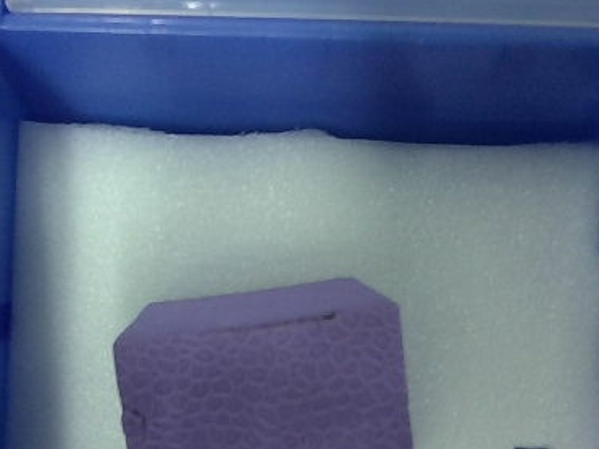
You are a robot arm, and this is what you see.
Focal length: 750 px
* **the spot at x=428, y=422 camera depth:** 22 cm.
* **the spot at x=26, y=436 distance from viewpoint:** 21 cm.
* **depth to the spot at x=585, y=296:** 22 cm.
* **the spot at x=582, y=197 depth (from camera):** 22 cm.
